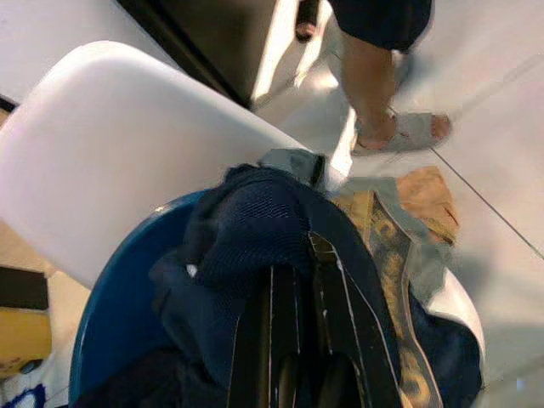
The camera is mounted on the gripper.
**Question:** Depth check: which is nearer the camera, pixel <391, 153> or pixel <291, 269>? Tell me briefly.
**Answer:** That's pixel <291, 269>.

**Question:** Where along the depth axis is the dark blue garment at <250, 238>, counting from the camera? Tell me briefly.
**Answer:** Estimated at 3.9 inches.

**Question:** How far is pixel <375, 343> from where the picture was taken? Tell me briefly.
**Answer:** The depth is 2.7 inches.

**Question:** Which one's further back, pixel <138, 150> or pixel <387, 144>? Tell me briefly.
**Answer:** pixel <387, 144>

